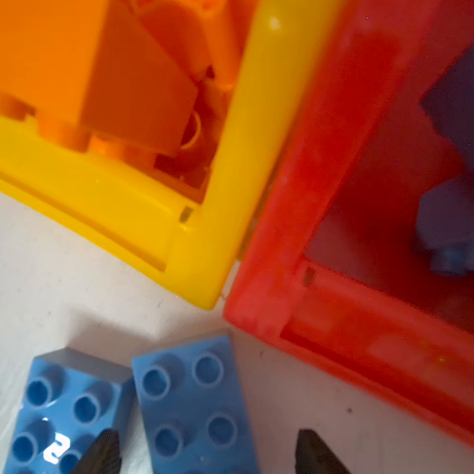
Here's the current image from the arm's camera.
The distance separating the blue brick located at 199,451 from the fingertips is 3 millimetres.
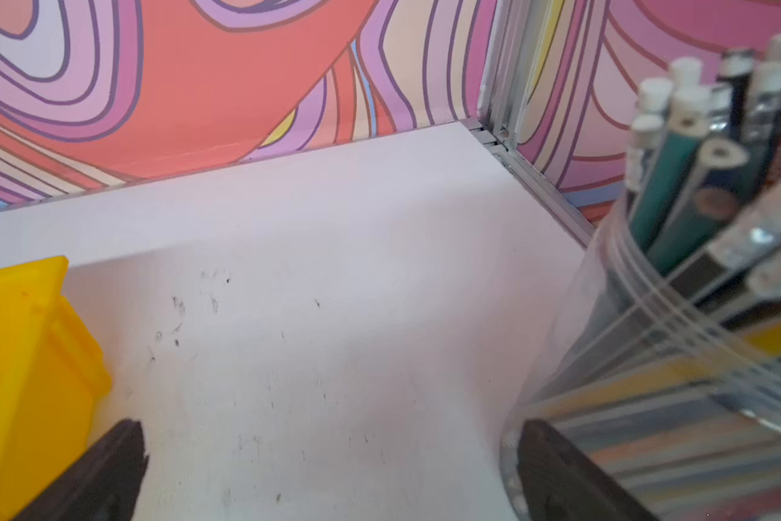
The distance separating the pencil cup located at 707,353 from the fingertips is 89 millimetres.
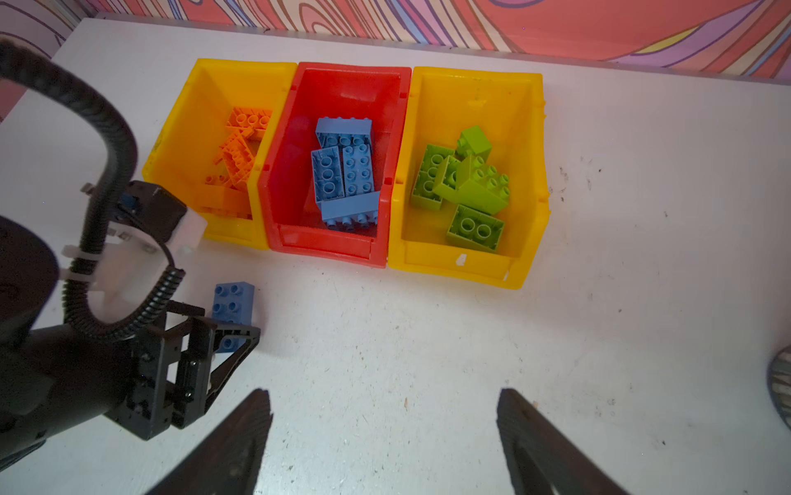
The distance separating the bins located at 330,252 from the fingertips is 188 millimetres.
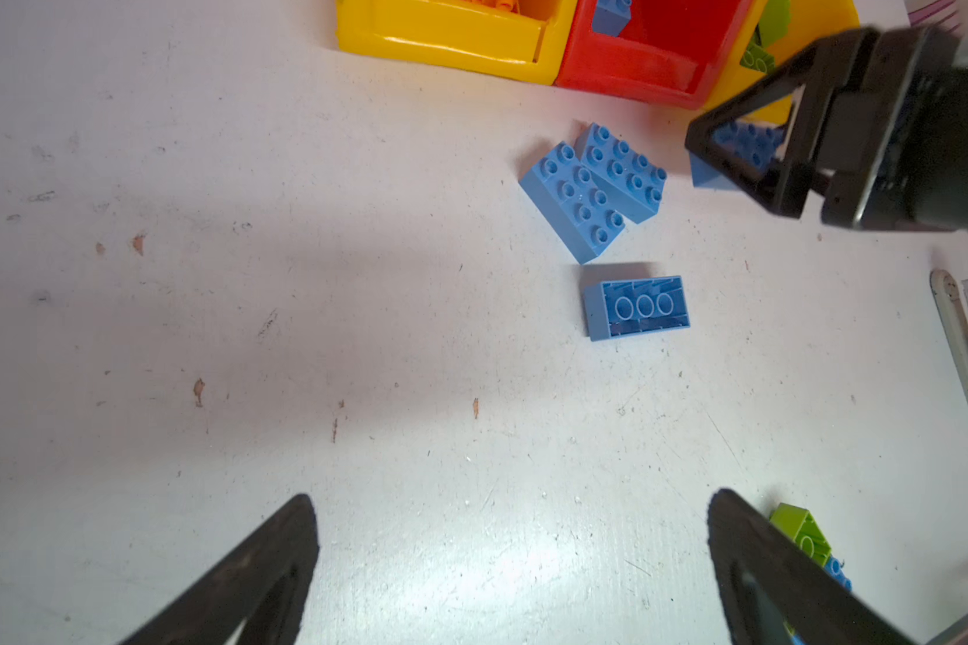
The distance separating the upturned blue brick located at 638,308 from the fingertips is 171 millimetres.
